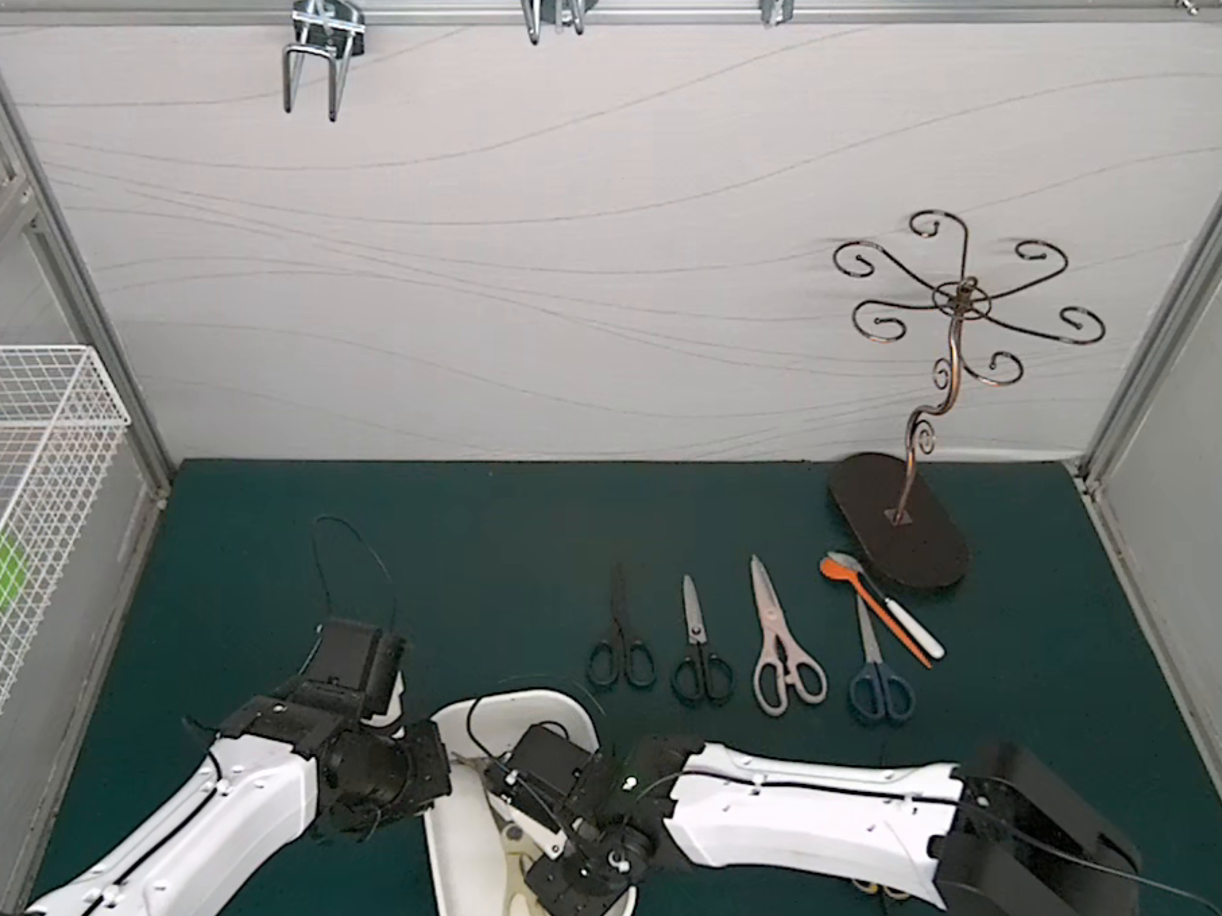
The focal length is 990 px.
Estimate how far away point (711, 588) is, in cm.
111.9
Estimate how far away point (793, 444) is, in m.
1.249
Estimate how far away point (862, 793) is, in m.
0.550
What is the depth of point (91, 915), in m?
0.458
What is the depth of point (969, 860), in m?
0.483
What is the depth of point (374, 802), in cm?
75.2
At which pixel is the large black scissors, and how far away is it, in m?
(626, 657), 1.060 m
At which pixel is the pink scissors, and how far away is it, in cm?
(787, 671), 104.3 cm
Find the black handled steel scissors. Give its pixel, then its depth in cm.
(704, 675), 103.8 cm
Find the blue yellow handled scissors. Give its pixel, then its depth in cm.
(877, 691), 102.6 cm
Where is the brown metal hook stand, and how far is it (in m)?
(900, 513), 1.160 m
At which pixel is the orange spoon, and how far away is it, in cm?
(830, 568), 113.8 cm
